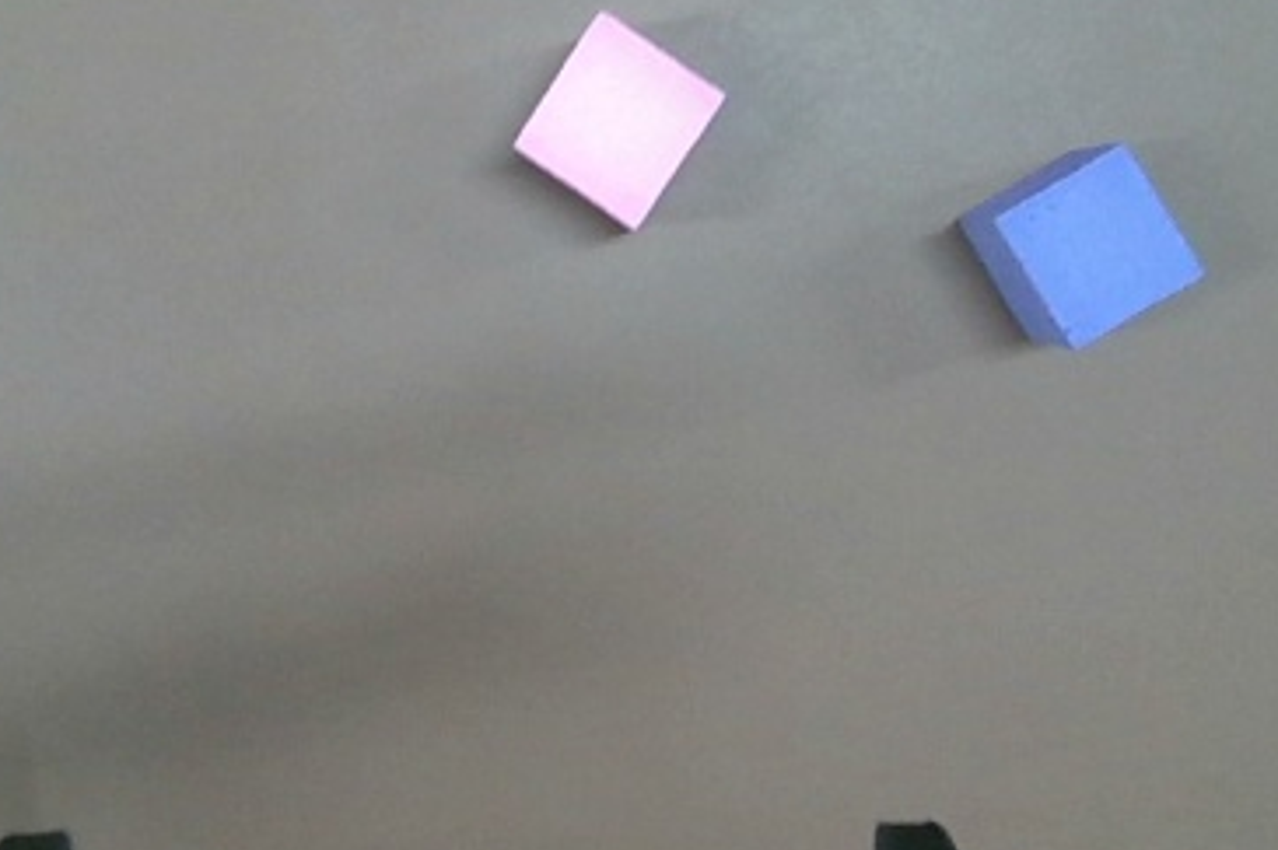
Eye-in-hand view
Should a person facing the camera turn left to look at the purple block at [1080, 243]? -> yes
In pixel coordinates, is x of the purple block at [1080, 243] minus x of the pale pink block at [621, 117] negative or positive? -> positive
